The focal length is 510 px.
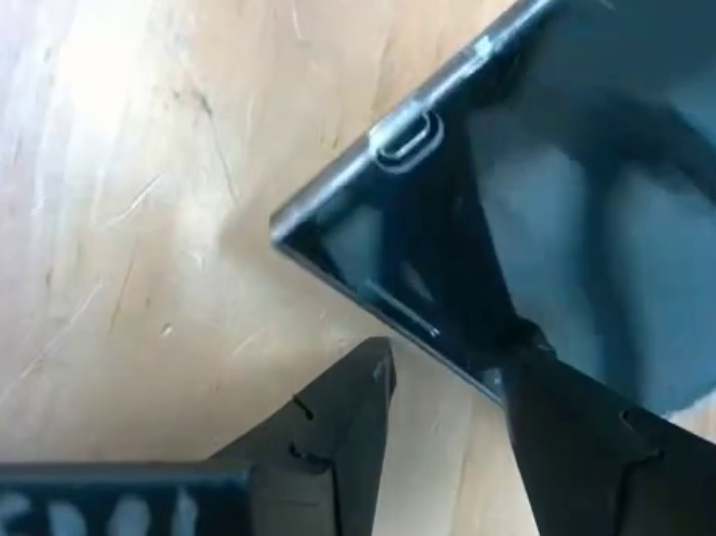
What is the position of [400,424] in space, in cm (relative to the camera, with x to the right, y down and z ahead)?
(1.0, 3.6, 11.4)

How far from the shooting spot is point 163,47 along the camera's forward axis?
3.71 inches

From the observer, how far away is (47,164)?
0.088 m

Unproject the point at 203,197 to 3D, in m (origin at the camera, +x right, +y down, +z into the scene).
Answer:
(-0.028, -0.013, 0.097)

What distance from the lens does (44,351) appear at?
88 millimetres

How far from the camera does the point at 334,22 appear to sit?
0.110 meters

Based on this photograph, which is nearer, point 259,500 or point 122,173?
point 259,500

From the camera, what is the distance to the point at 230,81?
0.099 meters

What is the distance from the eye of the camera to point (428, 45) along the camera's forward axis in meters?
0.121

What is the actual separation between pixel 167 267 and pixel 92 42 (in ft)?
0.132

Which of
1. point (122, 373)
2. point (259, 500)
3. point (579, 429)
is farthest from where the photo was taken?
point (122, 373)

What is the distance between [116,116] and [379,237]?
0.051 meters

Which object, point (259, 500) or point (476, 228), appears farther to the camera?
point (476, 228)

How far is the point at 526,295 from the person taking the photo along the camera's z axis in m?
0.104

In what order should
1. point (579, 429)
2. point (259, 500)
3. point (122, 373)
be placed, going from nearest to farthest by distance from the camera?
point (259, 500), point (579, 429), point (122, 373)

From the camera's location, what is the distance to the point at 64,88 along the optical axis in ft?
0.290

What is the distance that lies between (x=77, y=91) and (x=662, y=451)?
4.09 inches

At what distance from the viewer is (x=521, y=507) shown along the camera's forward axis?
13.1 cm

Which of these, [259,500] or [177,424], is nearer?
[259,500]

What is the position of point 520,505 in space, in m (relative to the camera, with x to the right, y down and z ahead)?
(0.043, 0.063, 0.130)

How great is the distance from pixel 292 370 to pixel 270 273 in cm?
2.0

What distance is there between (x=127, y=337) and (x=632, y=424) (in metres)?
0.083

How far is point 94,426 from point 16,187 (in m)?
0.042
